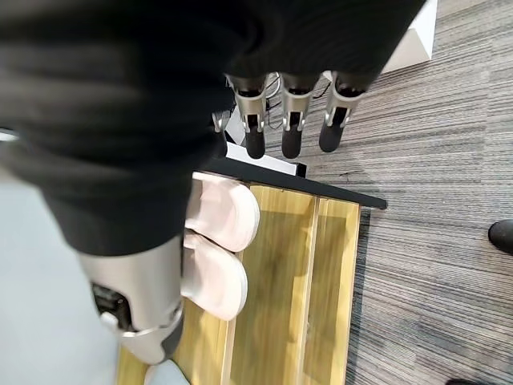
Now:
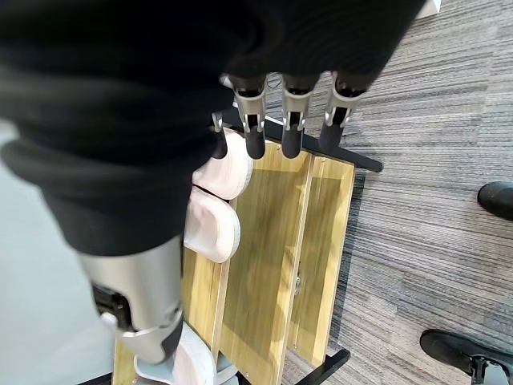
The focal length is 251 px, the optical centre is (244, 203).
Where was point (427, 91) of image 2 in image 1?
[426, 131]
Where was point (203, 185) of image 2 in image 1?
[210, 236]
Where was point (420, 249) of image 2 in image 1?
[434, 289]
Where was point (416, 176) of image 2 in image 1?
[422, 214]
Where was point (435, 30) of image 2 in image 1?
[429, 75]
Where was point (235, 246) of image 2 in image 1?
[242, 303]
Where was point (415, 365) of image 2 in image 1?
out of view
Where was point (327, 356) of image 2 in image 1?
out of view
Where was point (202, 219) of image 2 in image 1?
[208, 272]
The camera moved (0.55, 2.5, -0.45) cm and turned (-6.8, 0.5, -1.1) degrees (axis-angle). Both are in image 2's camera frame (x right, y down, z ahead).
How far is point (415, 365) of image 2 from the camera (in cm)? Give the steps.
In image 1: out of view, so can't triangulate
Depth by eye ≈ 55.2 cm
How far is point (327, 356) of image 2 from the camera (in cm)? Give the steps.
In image 1: out of view, so can't triangulate
Depth by eye ≈ 67.6 cm
